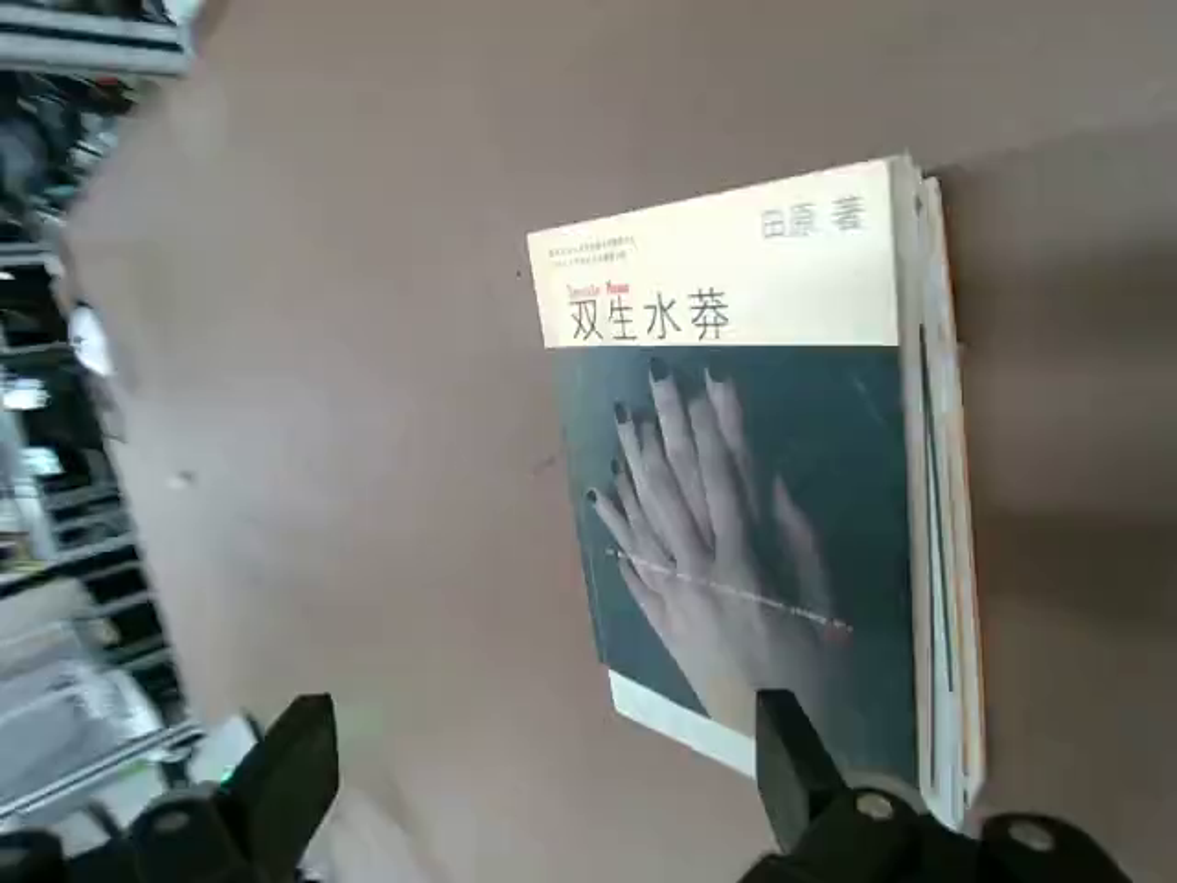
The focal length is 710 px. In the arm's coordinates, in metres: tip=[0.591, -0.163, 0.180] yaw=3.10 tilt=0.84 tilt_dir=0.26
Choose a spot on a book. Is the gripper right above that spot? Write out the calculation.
Book: at (749, 341)
Spot straight below the gripper: (830, 527)
Error right in the picture ~ -0.035 m
Error up in the picture ~ 0.057 m
Picture right, in the arm's axes = (cos(yaw), sin(yaw)) = (cos(3.10), sin(3.10)) = (-0.999, 0.042)
Picture up, in the arm's axes = (-sin(yaw), cos(yaw)) = (-0.042, -0.999)
Move = error right * picture right + error up * picture up = -0.035 * (-0.999, 0.042) + 0.057 * (-0.042, -0.999) = (0.033, -0.058) m
Goal = tip + move = (0.591, -0.163) + (0.033, -0.058) = (0.624, -0.221) m
Length of the move = sqrt(0.033**2 + (-0.058)**2) = 0.067 m
Lined up (within 0.02 m)? 0.067 >= 0.02, so no
